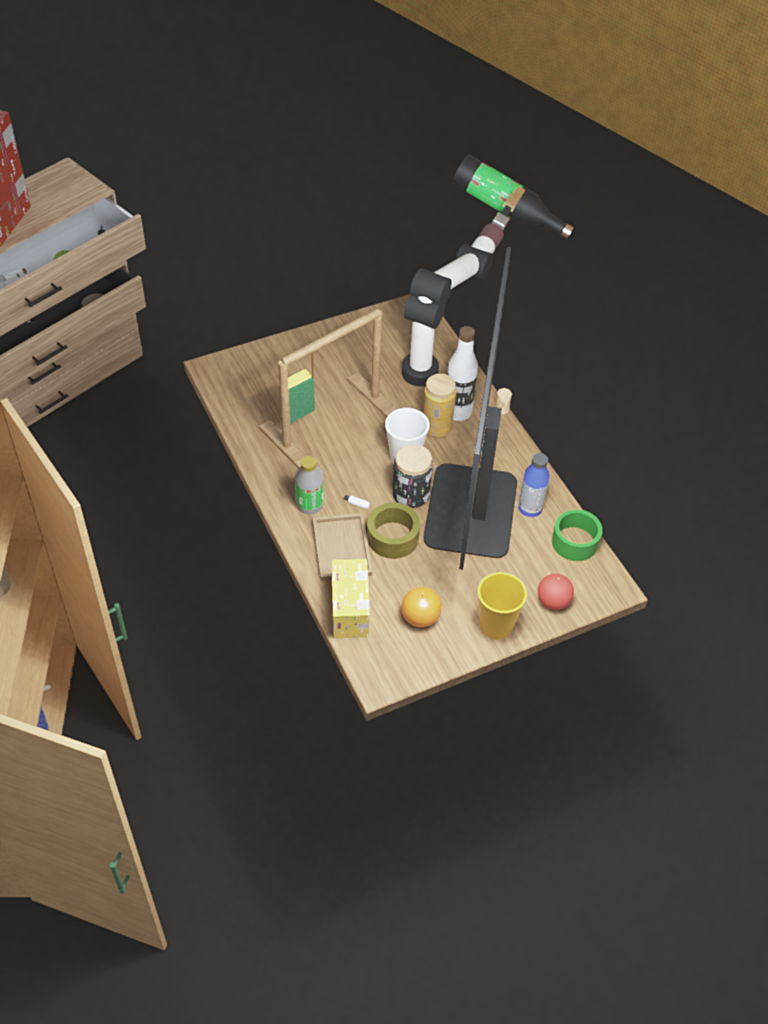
What distance is the jar seen at (439,404) from the camera at?
2.50 m

Compute the depth of the cup seen at (405,429) in camera coordinates.
2.53 m

If you measured straight from the cup seen at (405,429) to the jar seen at (439,404) with a ruler, what would you get?
0.09 m

please estimate depth for the sponge seen at (301,395)
2.46 m

How far from the camera would you say the bottle seen at (464,374) is?
2.51 m

